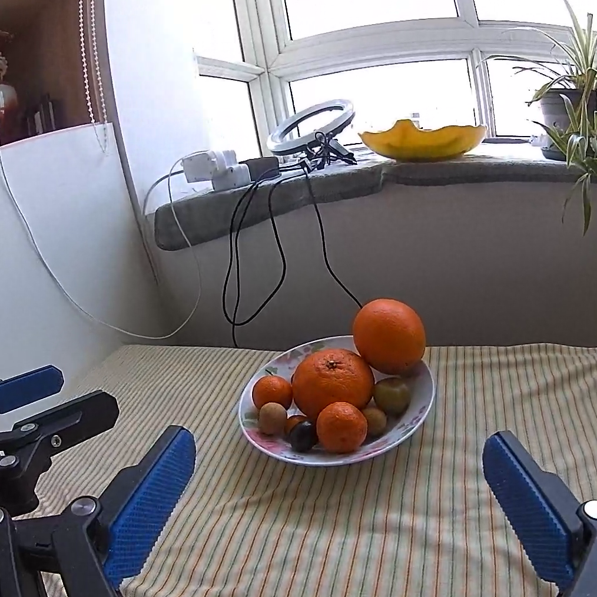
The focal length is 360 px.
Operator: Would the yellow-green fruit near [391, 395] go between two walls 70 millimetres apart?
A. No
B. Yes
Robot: B.
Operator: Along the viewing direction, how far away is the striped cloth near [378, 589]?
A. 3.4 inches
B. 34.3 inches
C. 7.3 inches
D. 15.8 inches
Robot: C.
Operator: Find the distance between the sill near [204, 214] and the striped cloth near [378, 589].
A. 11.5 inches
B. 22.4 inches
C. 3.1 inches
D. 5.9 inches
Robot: B.
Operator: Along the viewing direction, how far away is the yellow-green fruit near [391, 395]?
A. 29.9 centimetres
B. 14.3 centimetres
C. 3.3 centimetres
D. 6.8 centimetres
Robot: A.
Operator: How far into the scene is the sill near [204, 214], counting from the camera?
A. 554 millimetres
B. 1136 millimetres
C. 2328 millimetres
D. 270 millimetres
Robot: A.
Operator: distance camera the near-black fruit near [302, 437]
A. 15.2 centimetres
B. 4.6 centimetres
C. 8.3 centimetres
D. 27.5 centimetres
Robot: D.
